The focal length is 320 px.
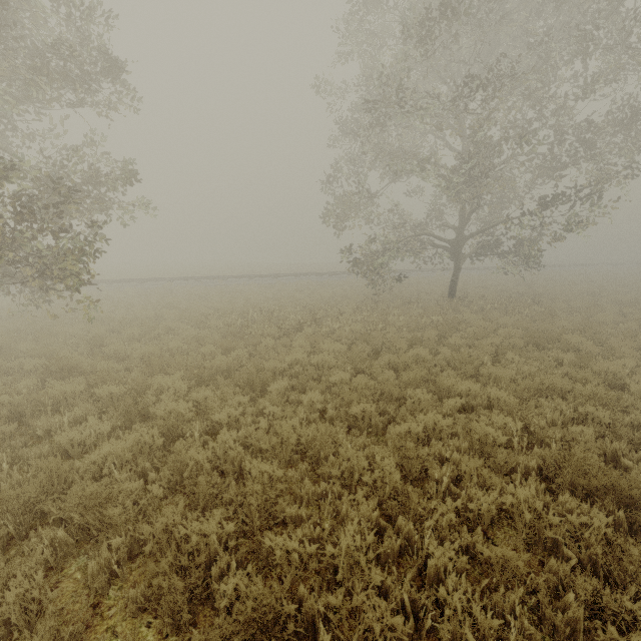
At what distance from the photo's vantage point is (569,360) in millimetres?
8875

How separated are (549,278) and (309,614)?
33.1 metres

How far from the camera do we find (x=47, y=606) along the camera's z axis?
3049mm

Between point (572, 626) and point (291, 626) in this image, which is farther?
point (572, 626)

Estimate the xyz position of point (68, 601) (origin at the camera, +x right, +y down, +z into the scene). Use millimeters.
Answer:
(-2564, 2859, 3262)

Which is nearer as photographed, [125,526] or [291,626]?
[291,626]

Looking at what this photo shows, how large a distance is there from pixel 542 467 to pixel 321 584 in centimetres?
373

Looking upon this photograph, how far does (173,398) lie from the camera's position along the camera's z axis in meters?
6.93

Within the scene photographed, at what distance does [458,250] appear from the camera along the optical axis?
1753cm

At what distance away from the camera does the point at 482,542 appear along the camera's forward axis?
3.68 metres

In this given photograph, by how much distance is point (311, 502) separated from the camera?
14.3ft

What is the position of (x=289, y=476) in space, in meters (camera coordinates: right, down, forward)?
(-0.47, 2.39, 4.92)

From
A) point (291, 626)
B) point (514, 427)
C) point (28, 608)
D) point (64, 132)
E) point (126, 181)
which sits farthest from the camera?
point (64, 132)

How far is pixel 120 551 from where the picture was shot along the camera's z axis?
3520mm

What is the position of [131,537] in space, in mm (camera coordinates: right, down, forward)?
(-2280, 2619, 3871)

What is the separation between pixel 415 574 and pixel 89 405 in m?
6.75

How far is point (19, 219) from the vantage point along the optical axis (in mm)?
7719

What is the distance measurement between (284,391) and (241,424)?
1734 millimetres

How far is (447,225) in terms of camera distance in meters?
18.4

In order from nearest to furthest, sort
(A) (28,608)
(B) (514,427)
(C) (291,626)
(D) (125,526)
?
(C) (291,626) → (A) (28,608) → (D) (125,526) → (B) (514,427)
